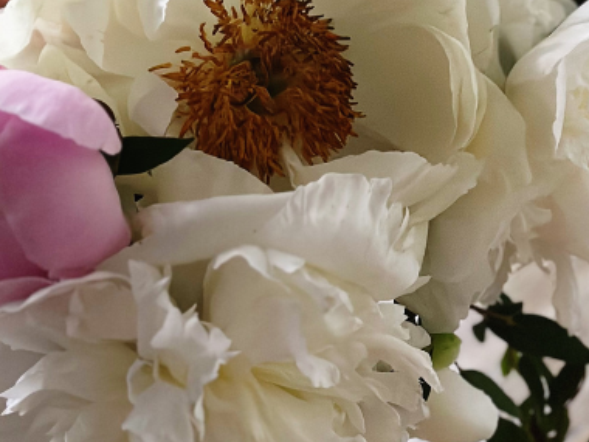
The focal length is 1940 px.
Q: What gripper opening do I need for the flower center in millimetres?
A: 52
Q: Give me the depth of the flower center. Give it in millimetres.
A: 505
